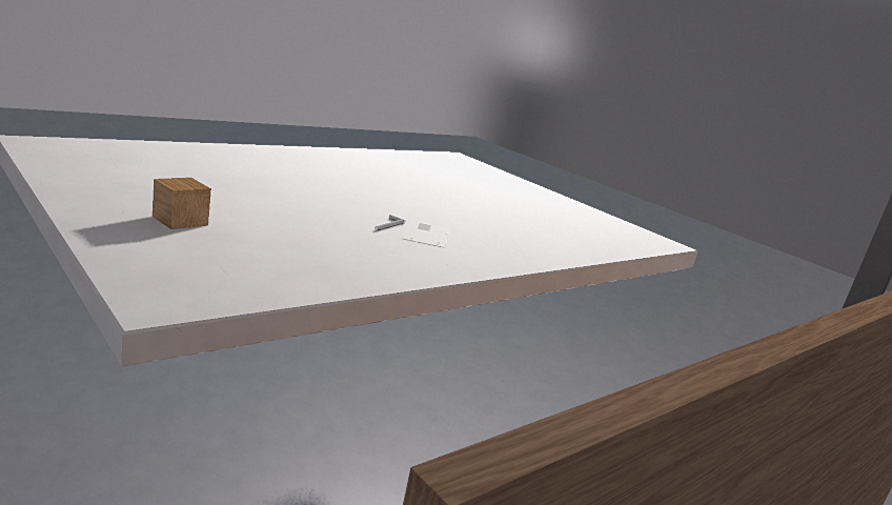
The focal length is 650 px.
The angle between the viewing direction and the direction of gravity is 71 degrees.
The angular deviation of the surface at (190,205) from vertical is 0 degrees.
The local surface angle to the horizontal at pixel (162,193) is 90 degrees.
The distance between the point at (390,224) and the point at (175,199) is 26.3 centimeters.
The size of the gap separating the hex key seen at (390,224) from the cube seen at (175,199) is 19.7 centimeters.
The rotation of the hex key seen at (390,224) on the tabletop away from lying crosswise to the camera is 60 degrees.
